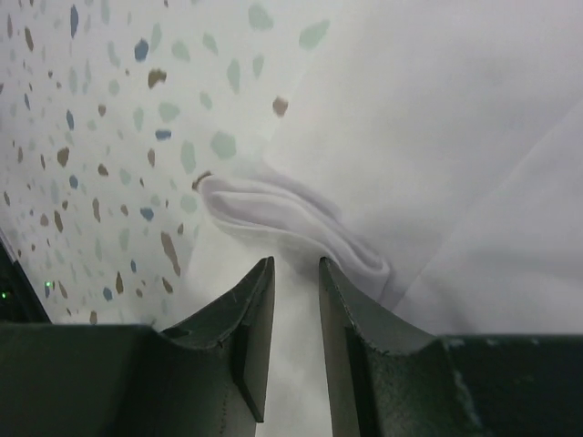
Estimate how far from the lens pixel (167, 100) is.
21.2 cm.
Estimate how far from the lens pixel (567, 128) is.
10.6 cm.
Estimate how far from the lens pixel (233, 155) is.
18.8 cm.
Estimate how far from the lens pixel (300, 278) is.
16.8 cm.
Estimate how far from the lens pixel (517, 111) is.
11.3 cm.
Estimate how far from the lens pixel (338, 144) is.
15.2 cm.
